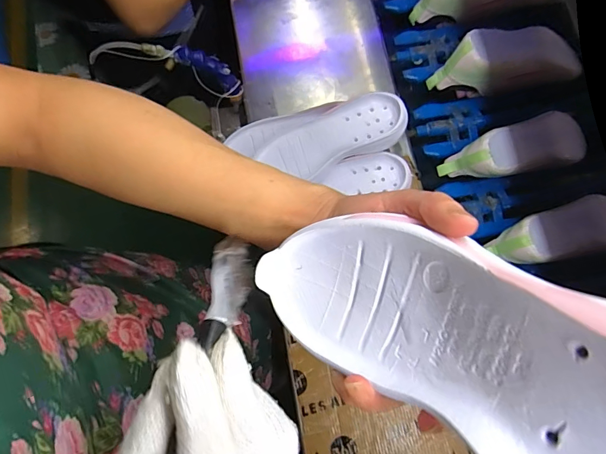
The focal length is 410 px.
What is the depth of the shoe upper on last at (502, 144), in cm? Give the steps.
Endpoints: (436, 168), (586, 140)
Real size: about 21.7 cm
Apparent size = sqrt((586 - 436)^2 + (168 - 140)^2) = 153 px
Distance from the camera = focal length * real size / apparent size = 410 * 21.7 / 153 = 58.2 cm
